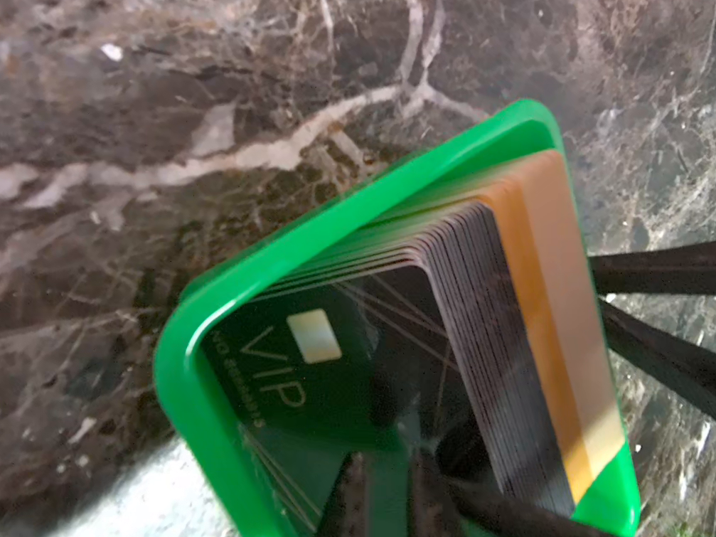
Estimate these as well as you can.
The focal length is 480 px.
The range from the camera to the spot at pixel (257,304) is 10.1 cm.
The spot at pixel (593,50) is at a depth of 17.4 cm.
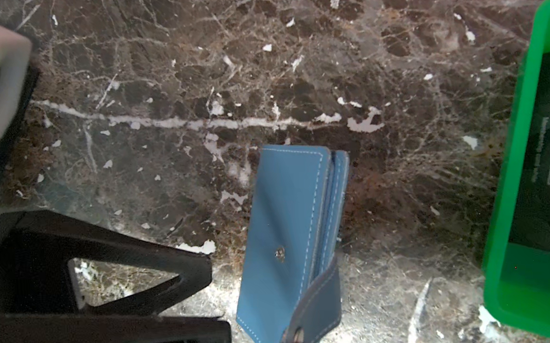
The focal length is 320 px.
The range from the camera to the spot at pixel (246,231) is 21.0 cm.
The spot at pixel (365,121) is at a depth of 19.0 cm.
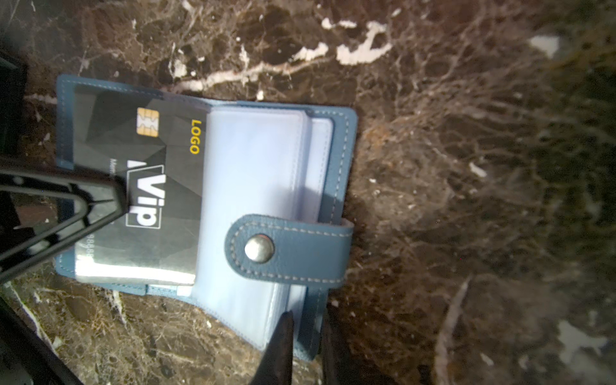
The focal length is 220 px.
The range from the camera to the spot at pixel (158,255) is 11.0 cm.
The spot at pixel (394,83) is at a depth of 8.3 cm.
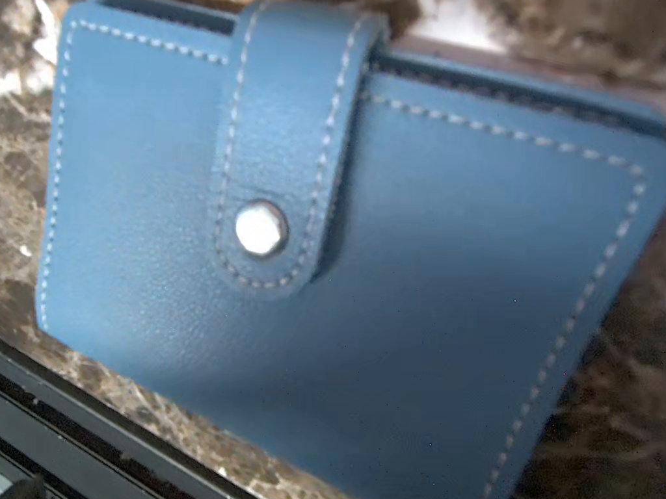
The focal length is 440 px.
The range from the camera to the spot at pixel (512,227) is 7.1 cm.
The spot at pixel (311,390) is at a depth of 8.5 cm.
